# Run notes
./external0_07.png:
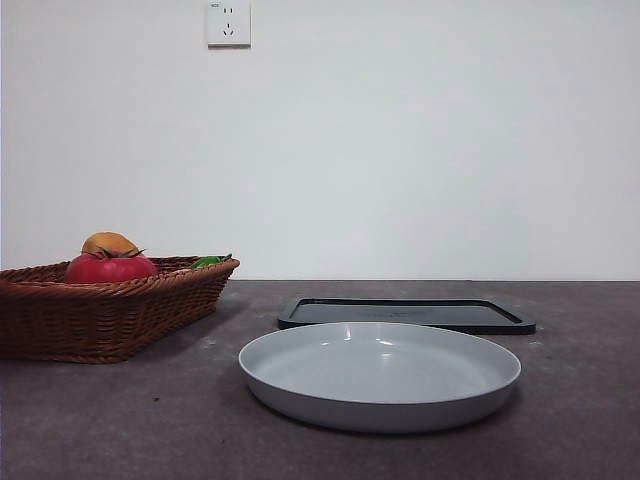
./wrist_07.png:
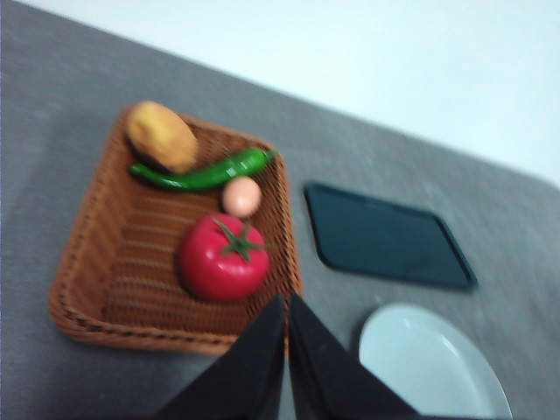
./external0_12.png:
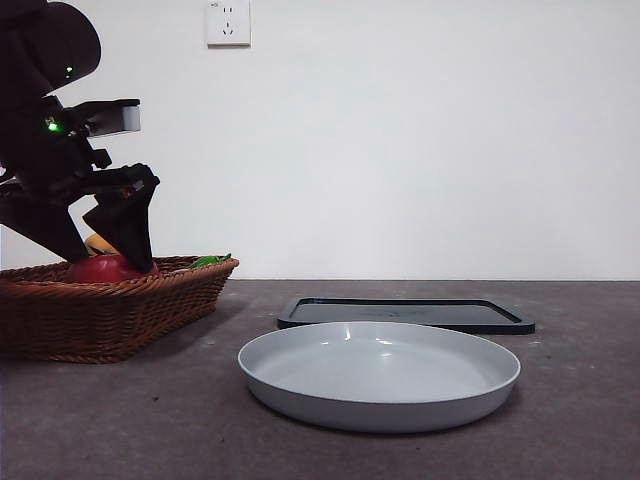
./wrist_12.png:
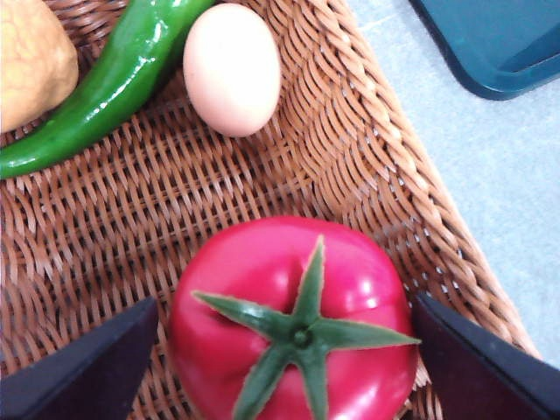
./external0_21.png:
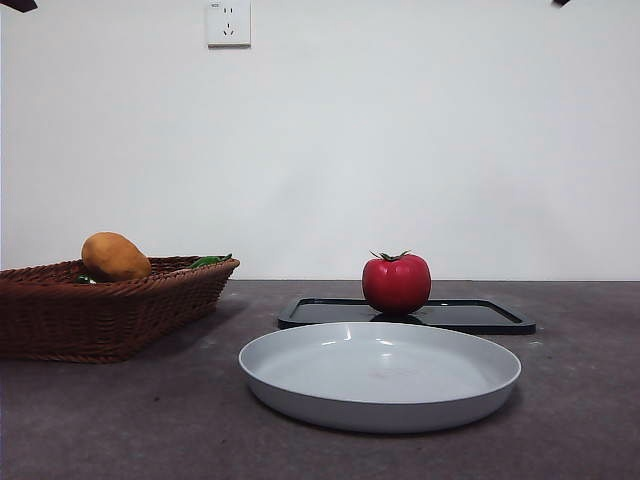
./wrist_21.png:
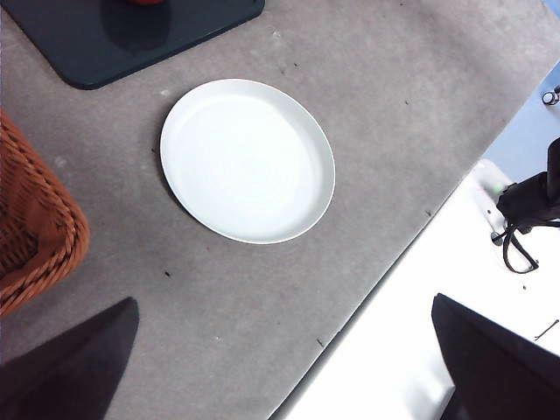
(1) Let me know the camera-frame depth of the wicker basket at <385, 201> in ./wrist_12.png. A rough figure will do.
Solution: About 154 millimeters
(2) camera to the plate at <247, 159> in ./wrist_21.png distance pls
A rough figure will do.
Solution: About 424 millimeters
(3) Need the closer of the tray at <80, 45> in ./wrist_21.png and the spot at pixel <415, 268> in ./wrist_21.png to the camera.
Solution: The tray at <80, 45> in ./wrist_21.png
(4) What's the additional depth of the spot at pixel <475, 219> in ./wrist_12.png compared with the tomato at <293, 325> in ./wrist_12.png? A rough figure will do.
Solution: About 92 millimeters
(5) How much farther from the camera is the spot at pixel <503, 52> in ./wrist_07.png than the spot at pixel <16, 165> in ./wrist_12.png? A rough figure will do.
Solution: 623 millimeters
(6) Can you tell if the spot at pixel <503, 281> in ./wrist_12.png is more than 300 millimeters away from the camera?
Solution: No
